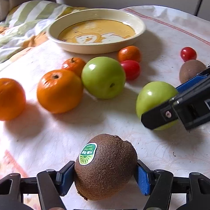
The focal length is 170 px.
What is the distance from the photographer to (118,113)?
201mm

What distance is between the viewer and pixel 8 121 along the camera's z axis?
19.8 centimetres

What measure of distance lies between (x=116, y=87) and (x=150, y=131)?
6.4cm

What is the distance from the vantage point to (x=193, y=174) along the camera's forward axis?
87 millimetres

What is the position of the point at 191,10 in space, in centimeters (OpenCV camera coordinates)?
(45.4, -52.8, 69.2)

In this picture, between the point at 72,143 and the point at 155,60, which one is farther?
the point at 155,60

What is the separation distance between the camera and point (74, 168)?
0.124 metres

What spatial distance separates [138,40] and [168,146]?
233 millimetres

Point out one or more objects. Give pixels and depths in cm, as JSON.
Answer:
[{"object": "green sticker", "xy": [87, 153], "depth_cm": 12.1}]

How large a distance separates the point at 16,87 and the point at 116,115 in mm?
132

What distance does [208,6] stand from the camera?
512 millimetres

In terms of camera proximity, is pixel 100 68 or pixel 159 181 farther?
pixel 100 68

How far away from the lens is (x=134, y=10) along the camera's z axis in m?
0.438

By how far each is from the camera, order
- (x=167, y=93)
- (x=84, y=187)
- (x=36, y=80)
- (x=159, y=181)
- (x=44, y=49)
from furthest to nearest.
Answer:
(x=44, y=49) → (x=36, y=80) → (x=167, y=93) → (x=84, y=187) → (x=159, y=181)

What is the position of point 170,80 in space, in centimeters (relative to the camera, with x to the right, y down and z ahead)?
(10.1, -4.0, 24.0)

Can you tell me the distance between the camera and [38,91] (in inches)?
6.94

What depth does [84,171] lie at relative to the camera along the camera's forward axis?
0.374ft
